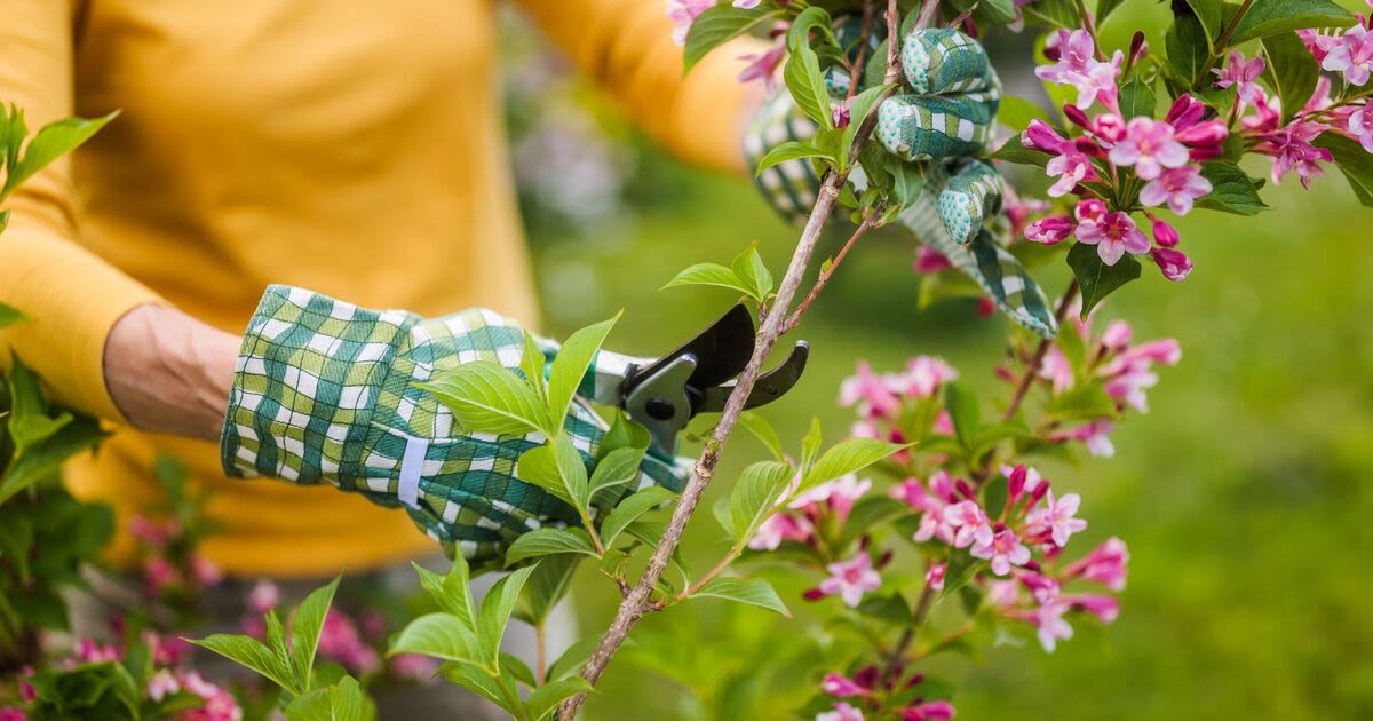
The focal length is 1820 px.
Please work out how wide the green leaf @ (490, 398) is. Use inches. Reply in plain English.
Approximately 1.1 in.

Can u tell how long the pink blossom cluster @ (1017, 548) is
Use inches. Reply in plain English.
I'd say 4.3 in.

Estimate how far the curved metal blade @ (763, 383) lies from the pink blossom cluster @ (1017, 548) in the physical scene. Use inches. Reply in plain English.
Around 5.2 in, point to point.

